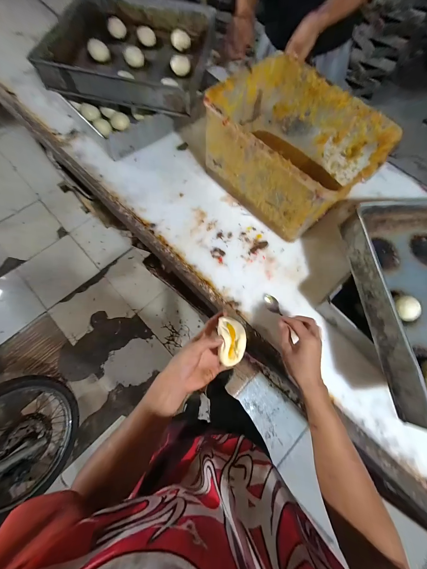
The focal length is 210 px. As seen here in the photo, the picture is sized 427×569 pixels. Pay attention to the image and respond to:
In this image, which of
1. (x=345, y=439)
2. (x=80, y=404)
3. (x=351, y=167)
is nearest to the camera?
(x=345, y=439)

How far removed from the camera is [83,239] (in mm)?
1461

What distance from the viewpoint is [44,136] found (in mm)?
636

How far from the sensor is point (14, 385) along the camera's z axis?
1.01 metres

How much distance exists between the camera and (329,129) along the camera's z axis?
55.2cm

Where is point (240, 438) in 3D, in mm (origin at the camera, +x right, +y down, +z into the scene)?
(52, 290, 400)

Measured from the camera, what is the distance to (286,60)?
20.36 inches

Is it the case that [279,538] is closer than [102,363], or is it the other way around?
[279,538]

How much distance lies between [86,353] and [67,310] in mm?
285

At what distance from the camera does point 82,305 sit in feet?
4.30

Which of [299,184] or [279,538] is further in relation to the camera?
[299,184]

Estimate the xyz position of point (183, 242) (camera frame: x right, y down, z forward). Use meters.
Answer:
(-0.076, -0.107, 0.542)

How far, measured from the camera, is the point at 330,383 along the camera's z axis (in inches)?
18.45

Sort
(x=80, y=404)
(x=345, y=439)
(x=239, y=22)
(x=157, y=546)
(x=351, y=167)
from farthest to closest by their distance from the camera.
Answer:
(x=80, y=404) > (x=239, y=22) > (x=351, y=167) > (x=345, y=439) > (x=157, y=546)

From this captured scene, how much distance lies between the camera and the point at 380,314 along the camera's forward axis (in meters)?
0.39

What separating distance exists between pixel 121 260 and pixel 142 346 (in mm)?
556

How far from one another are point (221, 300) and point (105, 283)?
110.0 centimetres

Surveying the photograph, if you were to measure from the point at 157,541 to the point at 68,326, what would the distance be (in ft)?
4.42

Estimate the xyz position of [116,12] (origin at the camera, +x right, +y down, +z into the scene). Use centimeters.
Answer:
(-29.8, -83.9, 65.5)

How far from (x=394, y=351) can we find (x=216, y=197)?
1.728 ft

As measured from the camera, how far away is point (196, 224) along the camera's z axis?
562 millimetres

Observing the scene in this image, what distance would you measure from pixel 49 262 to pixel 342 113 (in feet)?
5.35
